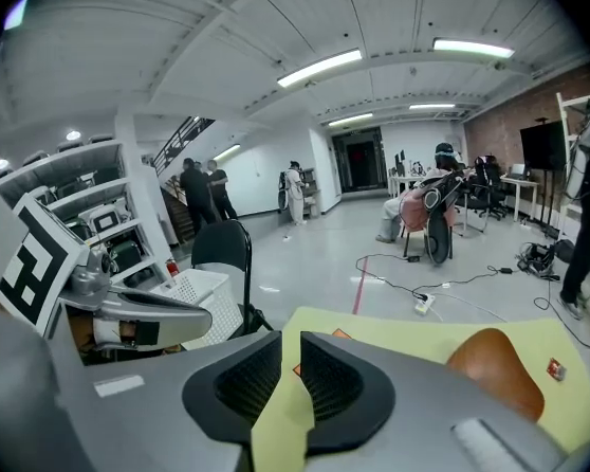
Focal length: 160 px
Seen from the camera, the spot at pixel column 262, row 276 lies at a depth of 177 cm.
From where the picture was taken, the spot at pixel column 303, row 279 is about 154 cm away.
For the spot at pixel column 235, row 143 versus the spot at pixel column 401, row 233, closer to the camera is the spot at pixel column 401, row 233.
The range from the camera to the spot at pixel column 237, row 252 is 58 cm.
